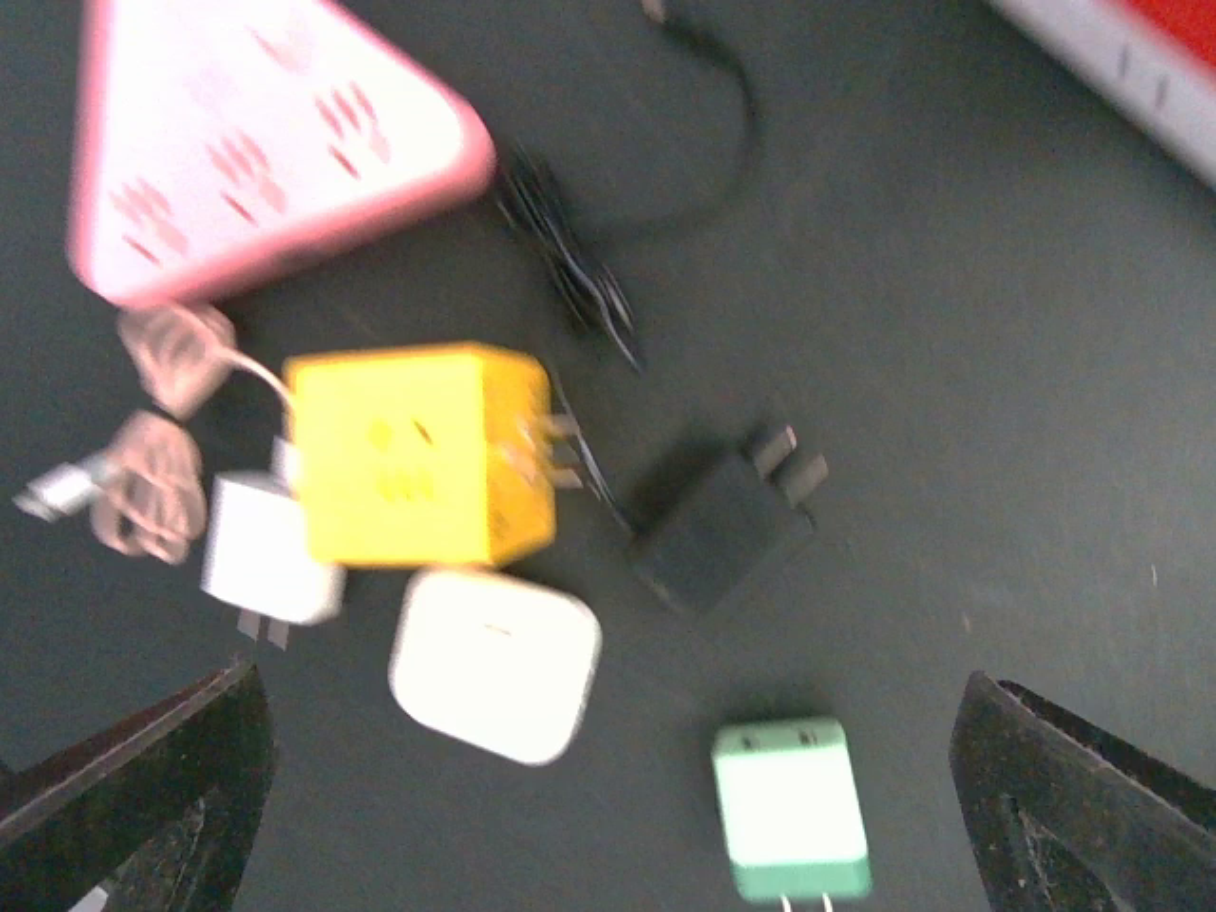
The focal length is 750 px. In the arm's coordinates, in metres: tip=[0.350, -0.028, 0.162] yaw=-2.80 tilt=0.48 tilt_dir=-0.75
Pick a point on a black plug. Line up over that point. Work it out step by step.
Black plug: at (745, 504)
Going straight down, the gripper lands at: (720, 563)
Error right in the image ≈ 0.007 m
Error up in the image ≈ 0.018 m
Image right, in the arm's axes = (cos(yaw), sin(yaw)) = (cos(-2.80), sin(-2.80)) = (-0.942, -0.335)
Image up, in the arm's axes = (-sin(yaw), cos(yaw)) = (0.335, -0.942)
Move = error right × image right + error up × image up = 0.007 × (-0.942, -0.335) + 0.018 × (0.335, -0.942) = (-0.001, -0.019) m
Target = tip + move = (0.350, -0.028) + (-0.001, -0.019) = (0.349, -0.047) m
Length of the move = √((-0.001)² + (-0.019)²) = 0.019 m
Lined up to begin with (within 0.02 m)? 0.019 < 0.02, so yes
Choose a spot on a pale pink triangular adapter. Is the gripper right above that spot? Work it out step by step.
Pale pink triangular adapter: at (255, 137)
Going straight down, the gripper lands at: (720, 563)
Error right in the image ≈ -0.149 m
Error up in the image ≈ 0.136 m
Image right, in the arm's axes = (cos(yaw), sin(yaw)) = (cos(-2.80), sin(-2.80)) = (-0.942, -0.335)
Image up, in the arm's axes = (-sin(yaw), cos(yaw)) = (0.335, -0.942)
Move = error right × image right + error up × image up = -0.149 × (-0.942, -0.335) + 0.136 × (0.335, -0.942) = (0.186, -0.078) m
Target = tip + move = (0.350, -0.028) + (0.186, -0.078) = (0.536, -0.106) m
Length of the move = √(0.186² + (-0.078)²) = 0.202 m
Lined up (within 0.02 m)? 0.202 ≥ 0.02, so no
